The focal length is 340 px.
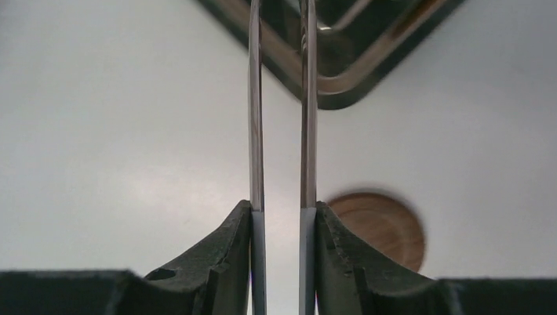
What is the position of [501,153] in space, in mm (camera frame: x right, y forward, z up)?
(148, 219, 2)

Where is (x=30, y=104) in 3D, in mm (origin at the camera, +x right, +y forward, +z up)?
(-183, 255, 39)

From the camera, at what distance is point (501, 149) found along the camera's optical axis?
0.22 metres

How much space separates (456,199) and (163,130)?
0.21 meters

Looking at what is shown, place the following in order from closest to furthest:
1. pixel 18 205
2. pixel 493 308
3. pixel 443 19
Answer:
1. pixel 493 308
2. pixel 443 19
3. pixel 18 205

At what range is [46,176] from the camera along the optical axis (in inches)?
10.65

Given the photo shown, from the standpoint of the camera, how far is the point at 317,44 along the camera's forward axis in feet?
0.71

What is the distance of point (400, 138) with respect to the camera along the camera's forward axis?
225mm

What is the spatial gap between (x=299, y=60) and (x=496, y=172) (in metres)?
0.15

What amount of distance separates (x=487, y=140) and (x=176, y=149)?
21.5cm

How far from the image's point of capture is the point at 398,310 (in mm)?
44

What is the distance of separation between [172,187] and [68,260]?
124 mm

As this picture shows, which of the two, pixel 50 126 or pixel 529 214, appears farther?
pixel 50 126

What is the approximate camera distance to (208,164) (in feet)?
0.82

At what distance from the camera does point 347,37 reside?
213mm

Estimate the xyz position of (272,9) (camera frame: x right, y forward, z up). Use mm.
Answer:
(-4, 214, 93)

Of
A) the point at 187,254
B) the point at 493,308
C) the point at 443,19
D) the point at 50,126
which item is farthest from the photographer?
the point at 50,126

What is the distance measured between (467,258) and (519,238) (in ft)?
0.12

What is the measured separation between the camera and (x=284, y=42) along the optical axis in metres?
0.22

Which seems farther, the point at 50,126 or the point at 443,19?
the point at 50,126

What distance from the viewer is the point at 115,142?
25.4cm

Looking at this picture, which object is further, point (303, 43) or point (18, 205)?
point (18, 205)

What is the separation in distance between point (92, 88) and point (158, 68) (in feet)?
0.18
